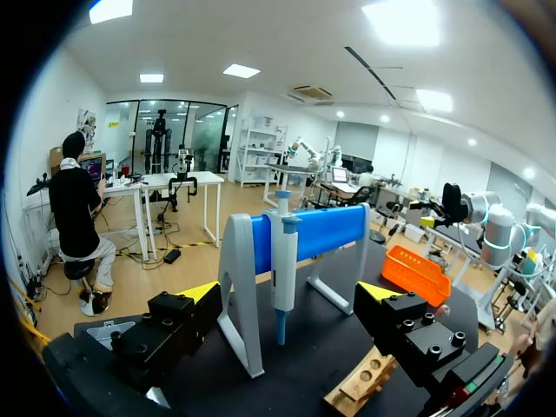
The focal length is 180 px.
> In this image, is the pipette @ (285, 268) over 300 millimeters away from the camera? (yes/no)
no
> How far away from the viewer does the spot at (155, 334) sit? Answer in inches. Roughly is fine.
The camera is 2 inches from the spot at (155, 334).
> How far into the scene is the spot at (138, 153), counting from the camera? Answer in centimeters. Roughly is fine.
It's about 366 centimeters away.
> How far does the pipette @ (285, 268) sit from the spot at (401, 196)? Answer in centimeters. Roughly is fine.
About 408 centimeters apart.
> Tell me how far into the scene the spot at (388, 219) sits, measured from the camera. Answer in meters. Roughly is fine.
Somewhere near 3.44 meters.
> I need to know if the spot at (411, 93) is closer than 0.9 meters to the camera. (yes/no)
no
